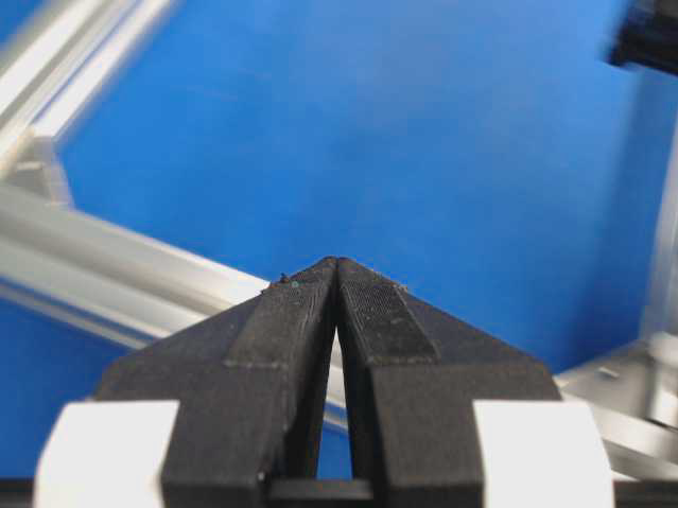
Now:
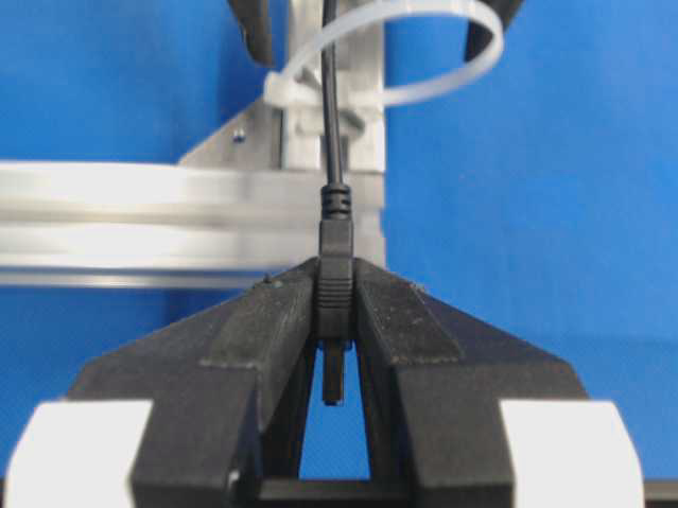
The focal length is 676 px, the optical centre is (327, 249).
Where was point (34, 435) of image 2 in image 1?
on the gripper
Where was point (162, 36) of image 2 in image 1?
[528, 260]
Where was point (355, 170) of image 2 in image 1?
out of view
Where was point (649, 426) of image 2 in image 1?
out of view
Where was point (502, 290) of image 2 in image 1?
out of view
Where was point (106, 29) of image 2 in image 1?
[481, 239]
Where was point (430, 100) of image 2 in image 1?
out of view
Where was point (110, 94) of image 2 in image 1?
[475, 298]
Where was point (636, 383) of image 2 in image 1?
out of view
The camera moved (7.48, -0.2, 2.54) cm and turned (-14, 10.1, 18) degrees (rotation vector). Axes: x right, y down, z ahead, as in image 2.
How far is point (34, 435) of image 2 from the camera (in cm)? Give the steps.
Same point in image 1: it moves with the camera, so can't triangulate
Depth by eye ≈ 6.6 cm
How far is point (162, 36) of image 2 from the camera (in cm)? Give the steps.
Same point in image 1: (528, 260)
Lens distortion: small
Without the rotation = (528, 260) rotated by (14, -10.1, -18) degrees = (377, 52)
Disparity in x = 377 - 162 = 215 px
Pixels from centre = 377 - 327 = 50 px
Depth = (focal length × move right - pixels from centre × move ahead) / disparity = (676 × 7.48 - 50 × 2.54) / 215 = (5056.48 - 127) / 215 = 4929.48 / 215 = 22.9 cm
